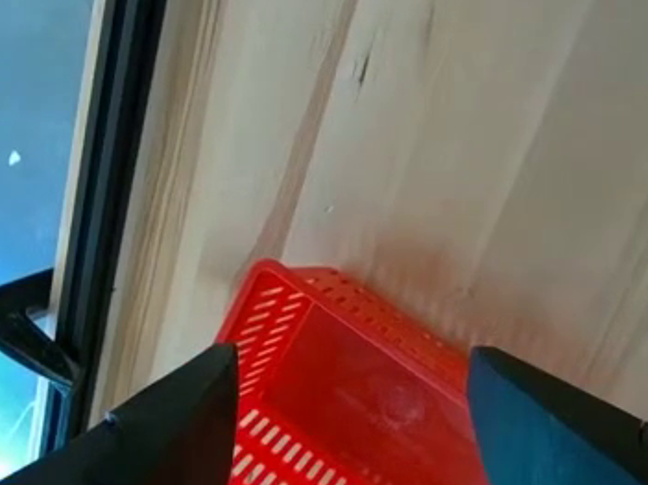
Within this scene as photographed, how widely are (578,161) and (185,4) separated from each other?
19.2cm

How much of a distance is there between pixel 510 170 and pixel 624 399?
10.5 centimetres

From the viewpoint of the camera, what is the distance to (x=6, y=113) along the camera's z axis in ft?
4.657

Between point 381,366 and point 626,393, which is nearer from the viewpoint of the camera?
point 626,393

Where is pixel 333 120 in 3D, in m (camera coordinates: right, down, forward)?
(0.004, -0.054, 0.271)

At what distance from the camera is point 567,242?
24.1cm

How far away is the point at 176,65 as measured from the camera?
0.297 m

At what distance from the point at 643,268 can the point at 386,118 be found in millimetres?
119

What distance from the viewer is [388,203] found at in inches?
10.54

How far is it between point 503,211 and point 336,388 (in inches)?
4.62

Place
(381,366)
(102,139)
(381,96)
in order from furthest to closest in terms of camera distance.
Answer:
(102,139)
(381,366)
(381,96)

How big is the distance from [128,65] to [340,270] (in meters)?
0.140

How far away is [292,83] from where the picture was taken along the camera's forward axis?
0.902ft

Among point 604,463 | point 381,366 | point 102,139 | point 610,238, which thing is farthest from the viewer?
point 102,139

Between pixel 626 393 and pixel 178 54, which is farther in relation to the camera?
pixel 178 54

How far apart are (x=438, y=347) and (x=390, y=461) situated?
0.072 m

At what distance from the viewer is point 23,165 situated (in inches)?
56.38

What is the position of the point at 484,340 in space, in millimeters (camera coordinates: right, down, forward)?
(70, 43, 262)

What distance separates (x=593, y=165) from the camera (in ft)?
0.762

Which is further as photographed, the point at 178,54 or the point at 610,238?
the point at 178,54

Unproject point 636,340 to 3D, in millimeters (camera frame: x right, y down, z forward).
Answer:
(124, 39, 238)

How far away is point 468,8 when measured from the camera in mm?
240

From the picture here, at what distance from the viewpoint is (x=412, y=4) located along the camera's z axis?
24.8 cm
